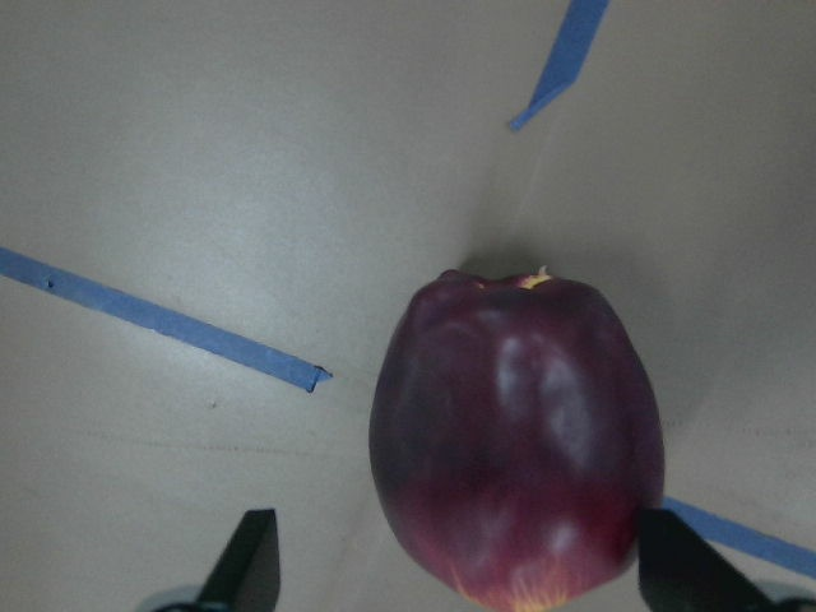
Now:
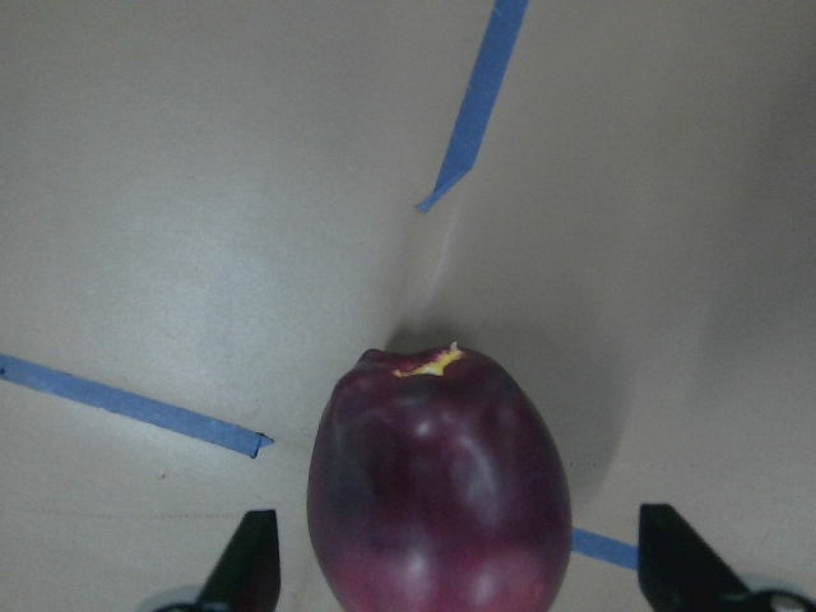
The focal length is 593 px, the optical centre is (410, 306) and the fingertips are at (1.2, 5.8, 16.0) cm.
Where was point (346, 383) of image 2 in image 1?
[423, 294]
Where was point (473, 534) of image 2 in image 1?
[558, 468]
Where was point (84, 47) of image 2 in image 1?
out of view
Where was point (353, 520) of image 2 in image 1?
[422, 445]
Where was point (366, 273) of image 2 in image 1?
[446, 197]
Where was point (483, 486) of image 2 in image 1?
[575, 412]
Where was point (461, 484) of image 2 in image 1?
[549, 407]
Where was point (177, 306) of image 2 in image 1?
[238, 224]
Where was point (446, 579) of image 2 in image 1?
[523, 519]
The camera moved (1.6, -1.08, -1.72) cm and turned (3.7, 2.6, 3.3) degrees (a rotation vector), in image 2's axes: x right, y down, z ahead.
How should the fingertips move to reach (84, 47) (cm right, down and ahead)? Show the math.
Match in image 1: out of view, so can't triangulate
Estimated depth ≈ 19.1 cm
Right of the camera = (x - centre x) * depth / focal length = (84 - 410) * 19.1 / 593 = -10.5 cm
Down from the camera = (y - centre y) * depth / focal length = (47 - 306) * 19.1 / 593 = -8.3 cm
From the fingertips = (right, down, depth) - fingertips = (-10.5, -8.3, 19.1) - (1.2, 5.8, 16.0) = (-11.7, -14.1, 3.1) cm
Would closing now pinch that exact spot? no
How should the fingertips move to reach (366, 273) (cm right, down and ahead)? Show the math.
Match in image 1: (446, 197)
Lens distortion: small
Without the rotation = (446, 197) rotated by (-3.7, -2.6, -3.3) degrees = (414, 235)
Disparity in x = 414 - 366 = 48 px
Pixels from centre = 414 - 410 = 4 px
Depth = (focal length * move right - pixels from centre * move ahead) / disparity = (593 * 1.6 - 4 * (-1.72)) / 48 = (948.8 - (-6.88)) / 48 = 955.68 / 48 = 19.9 cm
Right of the camera = (x - centre x) * depth / focal length = (366 - 410) * 19.9 / 593 = -1.5 cm
Down from the camera = (y - centre y) * depth / focal length = (273 - 306) * 19.9 / 593 = -1.1 cm
From the fingertips = (right, down, depth) - fingertips = (-1.5, -1.1, 19.9) - (1.2, 5.8, 16.0) = (-2.7, -6.9, 3.9) cm
Would closing now pinch that exact spot? no
